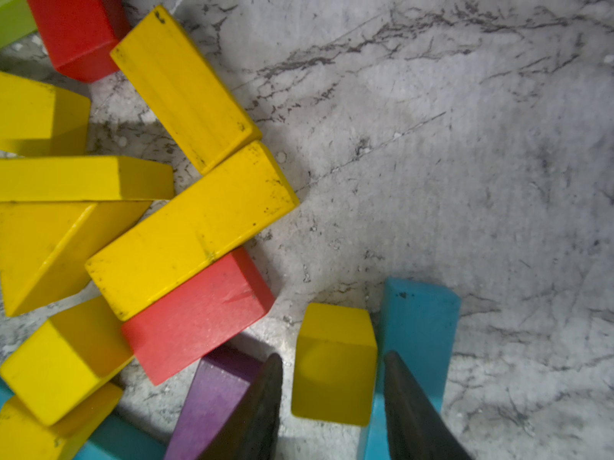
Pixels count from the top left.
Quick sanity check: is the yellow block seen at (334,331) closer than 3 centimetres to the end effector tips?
yes

